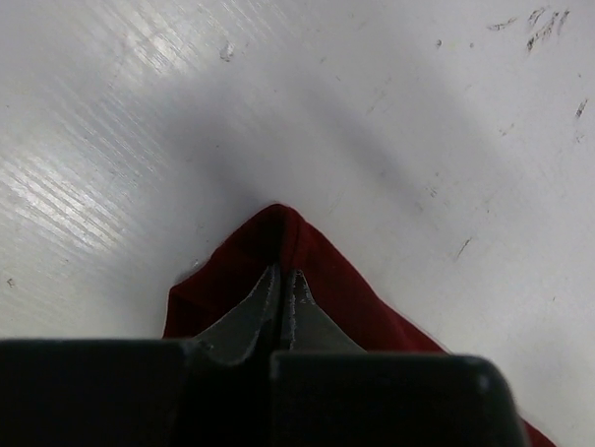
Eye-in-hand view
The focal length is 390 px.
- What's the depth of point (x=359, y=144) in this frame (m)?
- Roughly 0.163 meters.
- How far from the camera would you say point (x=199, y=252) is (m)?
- Roughly 0.157 meters.
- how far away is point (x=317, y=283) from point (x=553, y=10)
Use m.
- Roughly 0.161 meters.
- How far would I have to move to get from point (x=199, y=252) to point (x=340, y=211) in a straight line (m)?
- Roughly 0.063 meters.
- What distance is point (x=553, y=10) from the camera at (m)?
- Roughly 0.171 meters.
